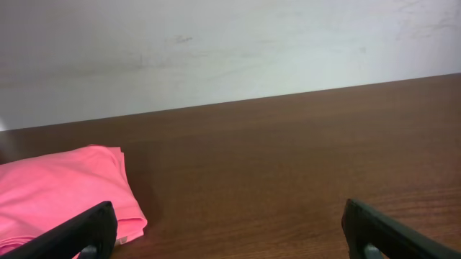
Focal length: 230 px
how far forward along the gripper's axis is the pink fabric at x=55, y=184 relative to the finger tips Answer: 0.146 m
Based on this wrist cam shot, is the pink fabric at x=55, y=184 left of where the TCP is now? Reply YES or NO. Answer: YES
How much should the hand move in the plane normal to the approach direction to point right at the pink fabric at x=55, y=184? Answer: 0.207 m to the left; 0.106 m down
